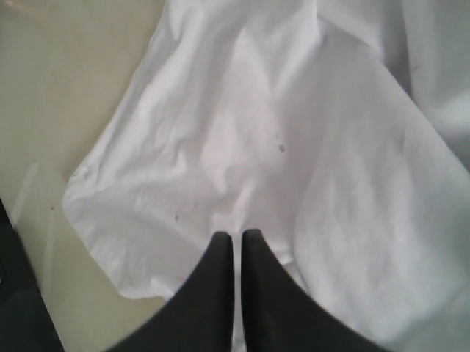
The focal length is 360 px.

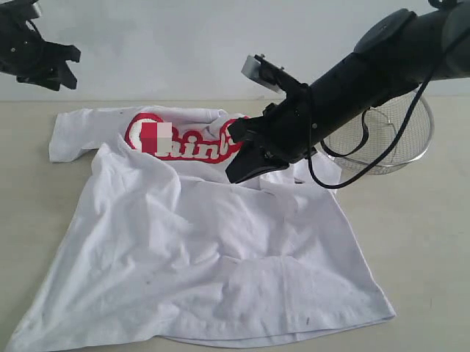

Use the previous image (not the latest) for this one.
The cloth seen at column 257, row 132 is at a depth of 10.0in.
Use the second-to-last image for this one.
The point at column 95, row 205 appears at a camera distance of 14.3in.
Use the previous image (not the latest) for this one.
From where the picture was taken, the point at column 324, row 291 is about 8.3in away.
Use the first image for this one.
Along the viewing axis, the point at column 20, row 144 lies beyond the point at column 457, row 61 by 13.5in.
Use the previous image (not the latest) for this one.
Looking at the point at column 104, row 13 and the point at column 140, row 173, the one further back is the point at column 104, row 13.
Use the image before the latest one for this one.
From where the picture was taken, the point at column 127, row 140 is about 13.3in away.
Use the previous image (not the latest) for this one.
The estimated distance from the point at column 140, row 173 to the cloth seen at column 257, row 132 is 5.2in.
